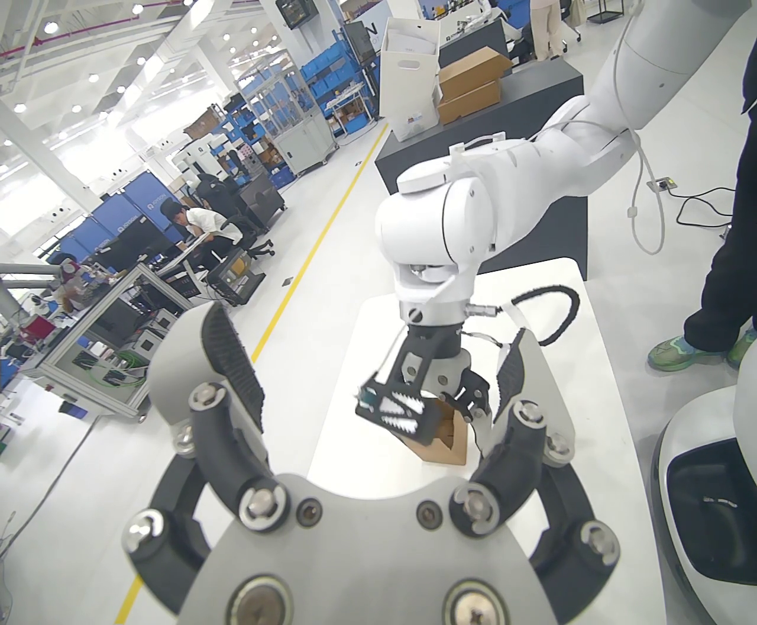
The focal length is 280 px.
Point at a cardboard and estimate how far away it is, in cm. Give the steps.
Position in the image: (485, 96)
Edges: (439, 114), (500, 91)
Size in the image = sqrt((500 - 439)^2 + (114 - 91)^2) = 65 px
Physical size: about 21.5 cm
Depth = focal length * physical size / size in the image = 280 * 21.5 / 65 = 92.6 cm
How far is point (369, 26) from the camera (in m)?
5.446
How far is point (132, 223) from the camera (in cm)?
256.3
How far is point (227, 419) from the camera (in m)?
0.077
